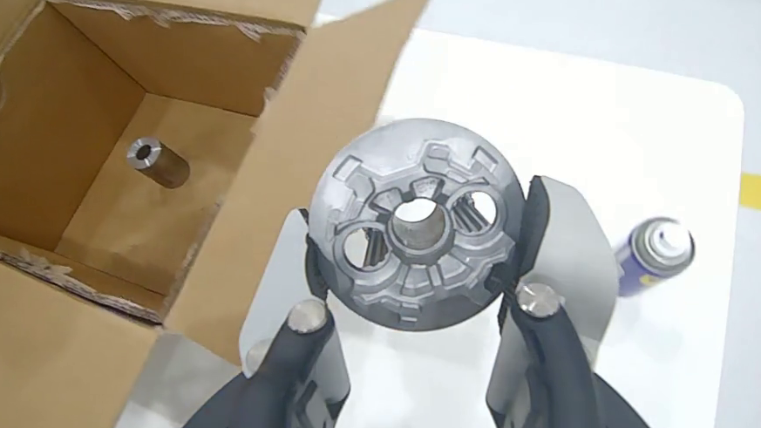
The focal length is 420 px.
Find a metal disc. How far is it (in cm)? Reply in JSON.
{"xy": [415, 232], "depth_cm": 10.6}
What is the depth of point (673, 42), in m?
1.230
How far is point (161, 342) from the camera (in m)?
0.408
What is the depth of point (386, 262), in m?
0.107
